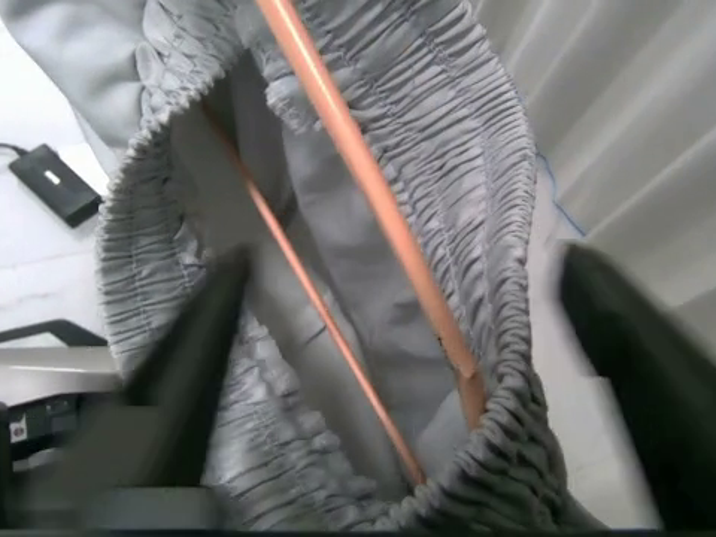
Prompt: Could you figure out which of the surface at 548,23 and the surface at 639,94 is farther away? Answer in a sentence.
Response: The surface at 548,23, it's more distant.

Prompt: What distance separates the surface at 636,134 from the camera? Tell me briefly.
Response: Close to 112 centimetres.

Prompt: Let me check the distance from the surface at 548,23 to the surface at 639,94. Answer in a sentence.
Response: The distance is about 36 centimetres.

Prompt: What is the direct line distance between the surface at 58,366 and the surface at 30,267? Tell me briefly.
Response: 40 centimetres or so.

Prompt: Find the depth of the surface at 30,267. Tell me briefly.
Response: About 108 centimetres.

Prompt: Depth-wise, which is further back, the surface at 634,49 or the surface at 58,366? Answer in a sentence.
Response: The farther one is the surface at 634,49.

Prompt: What's the depth of the surface at 507,41 in this frame? Tell me briefly.
Response: Estimated at 150 centimetres.

Prompt: Can you measure the surface at 507,41 to the surface at 634,49? Tell me briefly.
Response: roughly 49 centimetres

